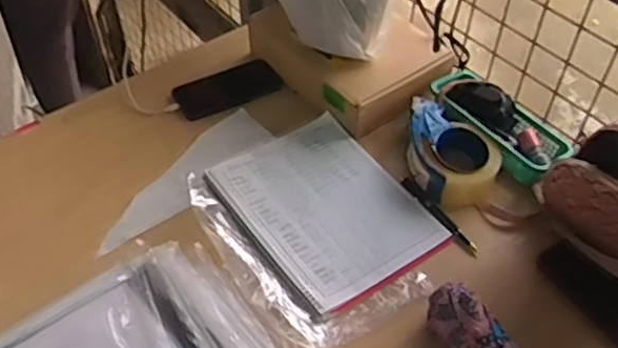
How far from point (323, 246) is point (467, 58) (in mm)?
411

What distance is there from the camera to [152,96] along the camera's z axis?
3.480 ft

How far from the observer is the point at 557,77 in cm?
93.2

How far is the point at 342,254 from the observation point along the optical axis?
2.777ft

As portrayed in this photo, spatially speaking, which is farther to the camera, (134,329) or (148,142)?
(148,142)

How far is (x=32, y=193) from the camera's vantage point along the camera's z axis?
2.955 feet

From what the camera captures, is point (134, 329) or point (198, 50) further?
point (198, 50)

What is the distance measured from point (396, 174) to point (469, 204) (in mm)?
119

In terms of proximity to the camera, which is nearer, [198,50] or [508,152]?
[508,152]

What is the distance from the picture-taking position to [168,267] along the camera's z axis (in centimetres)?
78.0

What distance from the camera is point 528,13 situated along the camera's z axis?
920 mm

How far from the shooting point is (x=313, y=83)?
3.468 ft

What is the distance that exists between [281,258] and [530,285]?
332 mm

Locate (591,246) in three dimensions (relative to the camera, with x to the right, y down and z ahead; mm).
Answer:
(380, 98, 851)

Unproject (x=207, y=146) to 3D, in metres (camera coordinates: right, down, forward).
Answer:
(-0.148, -0.040, 0.953)

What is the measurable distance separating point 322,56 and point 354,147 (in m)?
0.161

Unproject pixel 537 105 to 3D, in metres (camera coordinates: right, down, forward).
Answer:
(0.352, -0.105, 0.984)

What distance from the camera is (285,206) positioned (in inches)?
35.47

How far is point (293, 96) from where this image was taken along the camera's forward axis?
1.061 meters

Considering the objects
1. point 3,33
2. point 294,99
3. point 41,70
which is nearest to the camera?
point 294,99

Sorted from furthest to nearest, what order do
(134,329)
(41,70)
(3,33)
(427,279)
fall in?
(41,70) > (3,33) > (427,279) > (134,329)

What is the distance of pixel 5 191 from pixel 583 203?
0.772m

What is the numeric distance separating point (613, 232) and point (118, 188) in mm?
667
